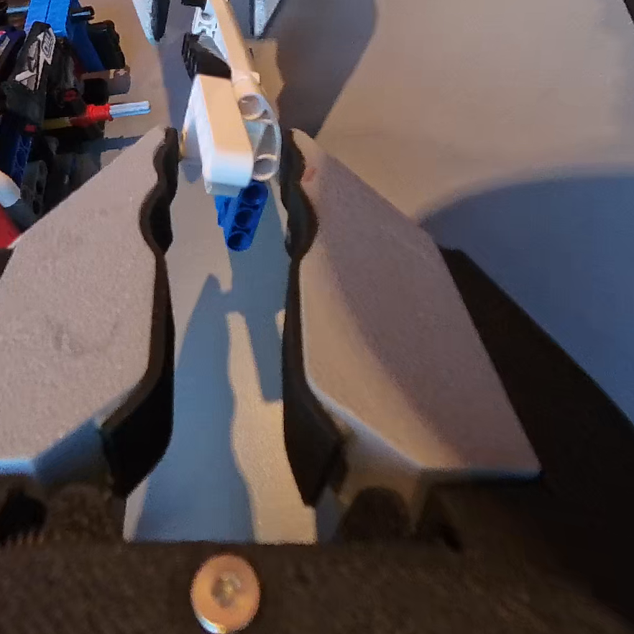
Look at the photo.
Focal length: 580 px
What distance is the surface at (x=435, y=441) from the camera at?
7.4 cm.
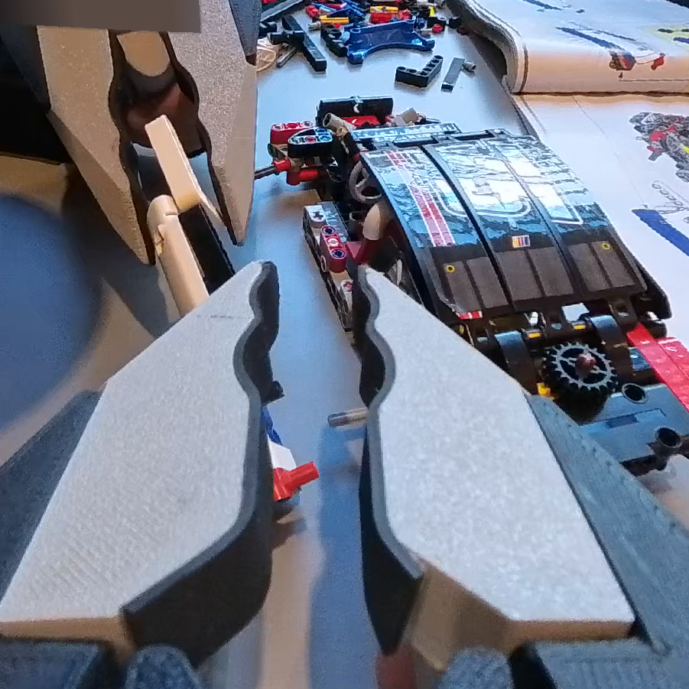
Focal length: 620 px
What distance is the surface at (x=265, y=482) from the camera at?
8.7 cm.
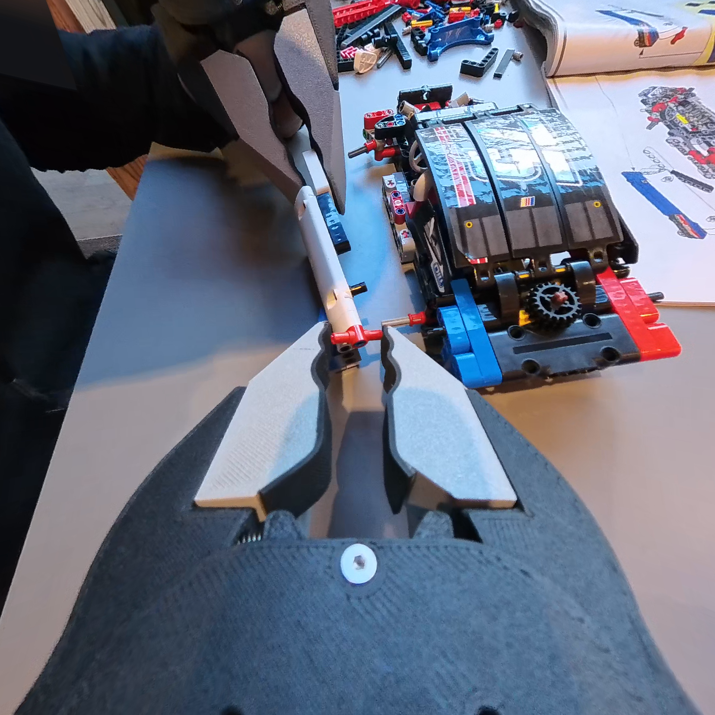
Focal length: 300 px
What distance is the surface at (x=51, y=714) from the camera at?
3.8 cm.
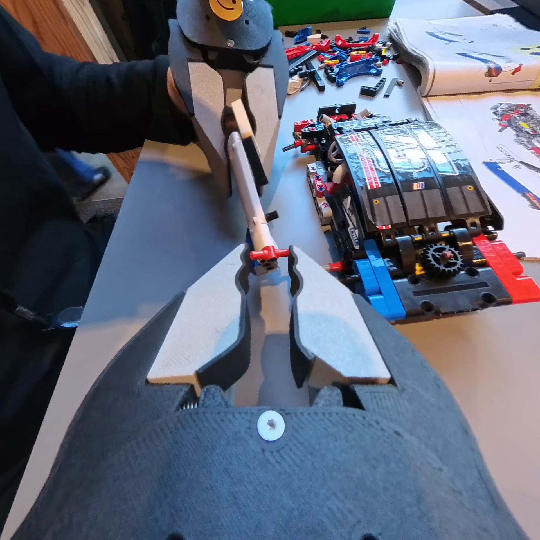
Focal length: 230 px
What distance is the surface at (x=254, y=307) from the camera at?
17.9 cm.
